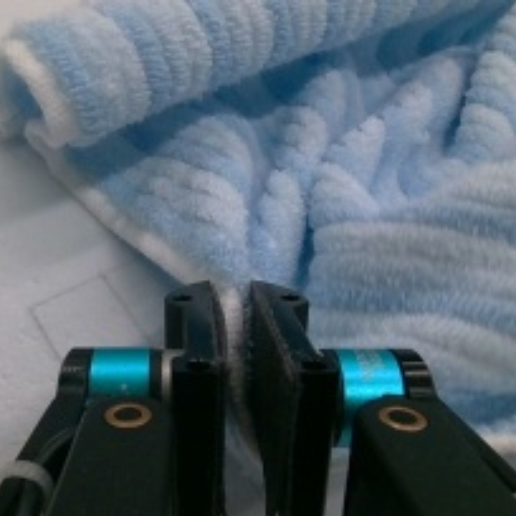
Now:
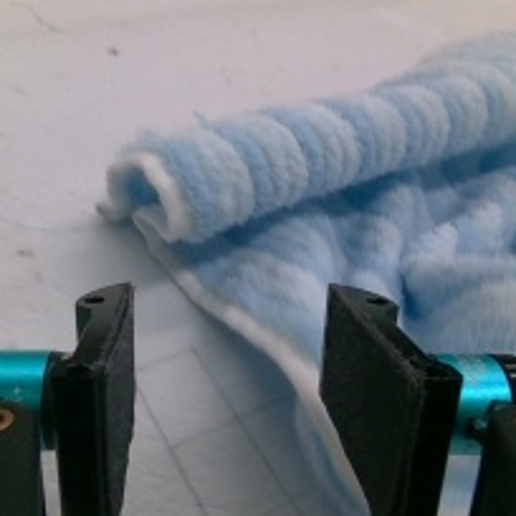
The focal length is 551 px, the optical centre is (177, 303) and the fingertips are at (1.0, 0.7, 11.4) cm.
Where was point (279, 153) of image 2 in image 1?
[172, 26]
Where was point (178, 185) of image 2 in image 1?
[50, 72]
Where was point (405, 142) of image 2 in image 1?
[326, 10]
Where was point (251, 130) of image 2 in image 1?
[138, 3]
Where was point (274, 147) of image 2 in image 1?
[165, 21]
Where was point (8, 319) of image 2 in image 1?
out of view
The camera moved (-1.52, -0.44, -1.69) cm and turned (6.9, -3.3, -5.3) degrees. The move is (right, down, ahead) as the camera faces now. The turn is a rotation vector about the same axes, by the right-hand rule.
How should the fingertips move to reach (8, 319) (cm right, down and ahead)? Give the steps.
Match in image 1: out of view, so can't triangulate
Depth ≈ 15.5 cm
Right of the camera = (x - centre x) × depth / focal length = (8 - 177) × 15.5 / 551 = -4.8 cm
Down from the camera = (y - centre y) × depth / focal length = (319 - 303) × 15.5 / 551 = 0.5 cm
From the fingertips = (right, down, depth) - fingertips = (-4.8, 0.5, 15.5) - (1.0, 0.7, 11.4) = (-5.8, -0.2, 4.1) cm
Between the fingers? no
